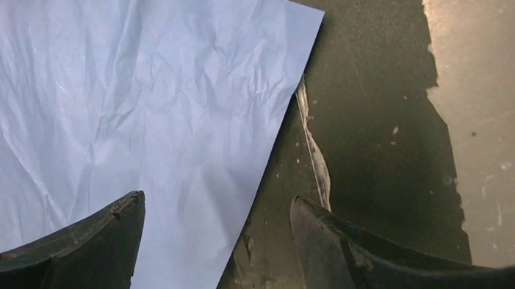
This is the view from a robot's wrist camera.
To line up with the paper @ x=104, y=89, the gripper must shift left.
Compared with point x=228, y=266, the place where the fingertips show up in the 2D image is higher.
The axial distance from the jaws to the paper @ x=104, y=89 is 8 cm.
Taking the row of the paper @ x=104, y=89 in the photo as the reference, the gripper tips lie below it.
